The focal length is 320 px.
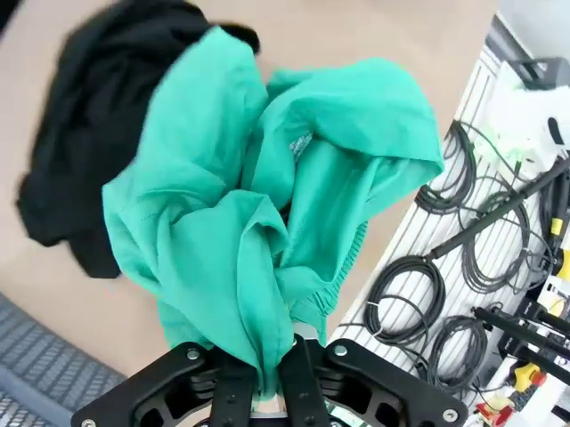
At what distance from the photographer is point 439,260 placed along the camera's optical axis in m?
0.589

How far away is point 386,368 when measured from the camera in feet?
0.311

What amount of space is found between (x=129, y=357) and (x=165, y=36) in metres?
0.376

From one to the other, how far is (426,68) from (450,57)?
53 millimetres

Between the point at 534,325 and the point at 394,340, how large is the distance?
0.420 metres

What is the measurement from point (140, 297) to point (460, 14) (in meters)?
0.597

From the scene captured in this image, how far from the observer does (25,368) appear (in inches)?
9.70

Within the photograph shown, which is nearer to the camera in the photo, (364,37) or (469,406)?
(364,37)

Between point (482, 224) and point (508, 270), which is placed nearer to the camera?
point (482, 224)

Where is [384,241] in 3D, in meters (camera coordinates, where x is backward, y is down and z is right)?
(-0.402, 0.032, 0.125)

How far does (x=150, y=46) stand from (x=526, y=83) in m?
0.763

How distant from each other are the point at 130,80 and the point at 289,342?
0.263 metres

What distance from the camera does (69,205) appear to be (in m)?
0.248

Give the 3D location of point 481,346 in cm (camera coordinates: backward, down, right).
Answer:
(-62.9, 30.9, 46.3)

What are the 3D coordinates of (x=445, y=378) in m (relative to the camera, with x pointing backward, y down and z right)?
(-0.644, 0.388, 0.382)

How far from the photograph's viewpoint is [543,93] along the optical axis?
44.5cm

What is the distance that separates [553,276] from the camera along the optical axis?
0.595m

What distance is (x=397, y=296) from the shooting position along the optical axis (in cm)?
57.4

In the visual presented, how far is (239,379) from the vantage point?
9.3cm

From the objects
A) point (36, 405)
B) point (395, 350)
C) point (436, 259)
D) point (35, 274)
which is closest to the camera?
point (36, 405)

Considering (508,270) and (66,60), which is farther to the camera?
(508,270)

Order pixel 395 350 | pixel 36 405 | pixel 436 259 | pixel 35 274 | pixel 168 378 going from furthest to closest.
pixel 395 350, pixel 436 259, pixel 35 274, pixel 36 405, pixel 168 378

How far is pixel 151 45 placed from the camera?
9.27 inches
